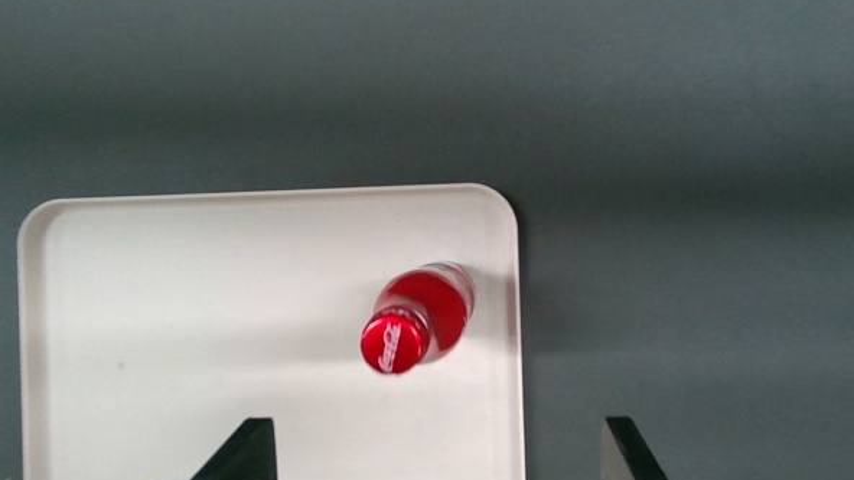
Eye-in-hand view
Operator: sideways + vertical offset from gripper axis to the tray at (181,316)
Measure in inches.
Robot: Left by 8.3 inches / down by 1.6 inches
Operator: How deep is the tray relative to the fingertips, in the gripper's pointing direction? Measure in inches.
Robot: 10.3 inches
